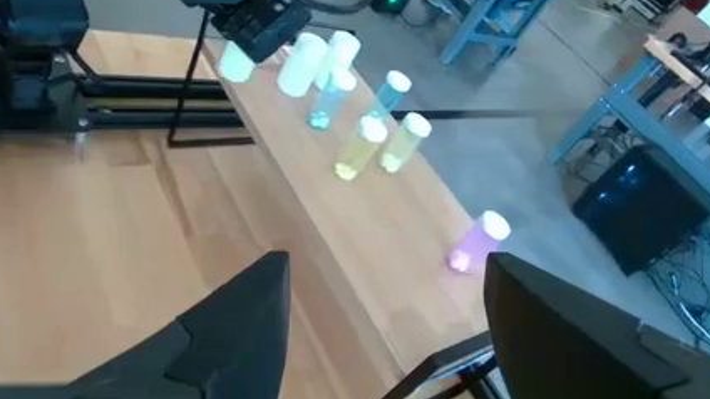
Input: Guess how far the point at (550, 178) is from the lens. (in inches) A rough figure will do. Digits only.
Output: 129
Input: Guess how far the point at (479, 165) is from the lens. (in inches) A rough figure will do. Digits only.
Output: 116
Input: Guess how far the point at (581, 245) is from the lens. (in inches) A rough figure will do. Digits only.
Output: 115
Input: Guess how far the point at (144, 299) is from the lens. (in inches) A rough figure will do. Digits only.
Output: 19
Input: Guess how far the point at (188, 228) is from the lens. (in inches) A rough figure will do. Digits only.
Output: 22
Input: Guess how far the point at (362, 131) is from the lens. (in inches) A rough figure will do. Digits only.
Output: 19
